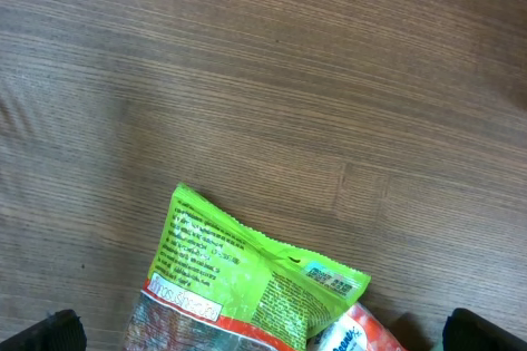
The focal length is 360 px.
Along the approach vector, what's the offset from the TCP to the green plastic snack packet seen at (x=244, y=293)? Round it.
about 10 centimeters

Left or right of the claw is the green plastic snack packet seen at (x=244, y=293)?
left

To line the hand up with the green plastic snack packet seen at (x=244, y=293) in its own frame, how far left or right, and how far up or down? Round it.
left 1 centimeter; down 8 centimeters

